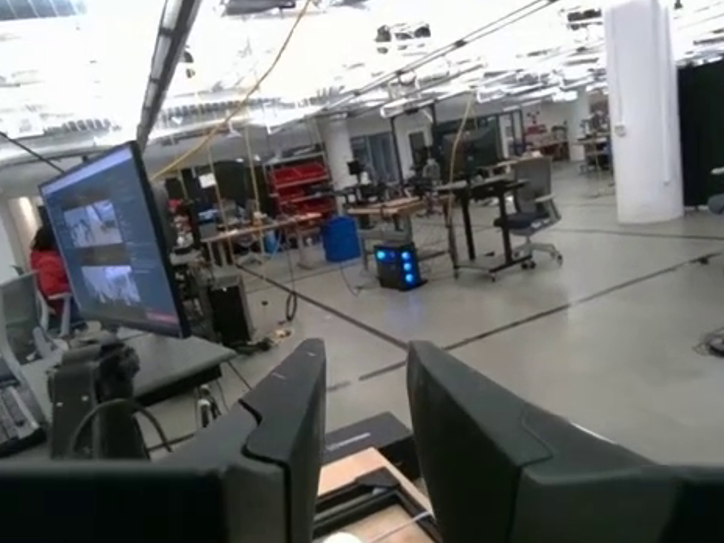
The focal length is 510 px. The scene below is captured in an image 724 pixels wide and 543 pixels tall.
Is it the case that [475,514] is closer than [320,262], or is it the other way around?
[475,514]

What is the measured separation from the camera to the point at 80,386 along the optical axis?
0.467 m

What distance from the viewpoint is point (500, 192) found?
5.127 meters

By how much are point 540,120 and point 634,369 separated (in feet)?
13.130

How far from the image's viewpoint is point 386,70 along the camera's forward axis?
5547mm

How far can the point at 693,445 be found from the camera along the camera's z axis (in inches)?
88.49

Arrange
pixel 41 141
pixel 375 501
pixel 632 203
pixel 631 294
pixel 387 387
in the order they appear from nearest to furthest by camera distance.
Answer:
pixel 375 501 < pixel 387 387 < pixel 631 294 < pixel 41 141 < pixel 632 203

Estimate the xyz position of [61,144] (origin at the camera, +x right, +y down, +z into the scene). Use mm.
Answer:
(-3177, -1348, 5059)

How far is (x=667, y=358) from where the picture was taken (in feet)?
9.885

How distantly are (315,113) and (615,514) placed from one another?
5.860m

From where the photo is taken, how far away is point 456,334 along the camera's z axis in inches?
150.97

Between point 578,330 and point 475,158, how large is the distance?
2.116 metres

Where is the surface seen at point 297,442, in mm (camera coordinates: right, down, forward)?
(-9, 22, 66)

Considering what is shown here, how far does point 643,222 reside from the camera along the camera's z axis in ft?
18.634

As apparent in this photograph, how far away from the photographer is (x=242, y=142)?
555.4 centimetres

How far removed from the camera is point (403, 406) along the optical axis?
9.791 ft

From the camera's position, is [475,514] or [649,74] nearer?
[475,514]

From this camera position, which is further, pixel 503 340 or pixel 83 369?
pixel 503 340

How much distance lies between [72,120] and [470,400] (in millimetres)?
5908

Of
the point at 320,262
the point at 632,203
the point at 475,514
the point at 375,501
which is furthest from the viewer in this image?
the point at 320,262

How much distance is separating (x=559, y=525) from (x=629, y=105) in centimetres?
620.6

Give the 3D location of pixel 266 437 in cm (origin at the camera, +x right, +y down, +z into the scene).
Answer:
(-1.2, 2.1, 6.3)

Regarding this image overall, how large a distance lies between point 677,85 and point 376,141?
3111mm
